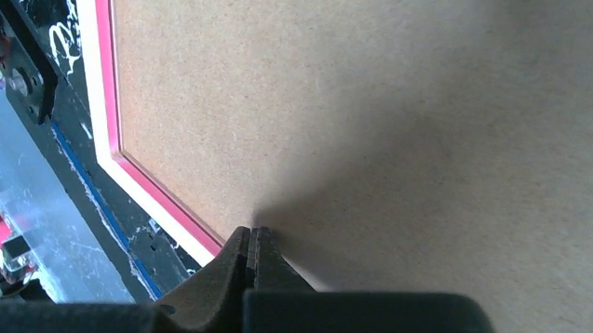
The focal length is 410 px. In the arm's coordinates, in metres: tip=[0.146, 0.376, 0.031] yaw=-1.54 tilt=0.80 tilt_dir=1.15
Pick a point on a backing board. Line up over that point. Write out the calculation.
Backing board: at (435, 99)
Spot straight below the gripper: (259, 228)
Error right in the image ≈ 0.055 m
Error up in the image ≈ 0.063 m
Image right, in the arm's axes = (cos(yaw), sin(yaw)) = (cos(-1.54), sin(-1.54)) = (0.031, -1.000)
Image up, in the arm's axes = (-sin(yaw), cos(yaw)) = (1.000, 0.031)
Move = error right × image right + error up × image up = 0.055 × (0.031, -1.000) + 0.063 × (1.000, 0.031) = (0.065, -0.053) m
New position = tip + move = (0.146, 0.376) + (0.065, -0.053) = (0.211, 0.323) m
Length of the move = √(0.065² + (-0.053)²) = 0.084 m
Lined up before the move (within 0.02 m)? 0.084 ≥ 0.02, so no
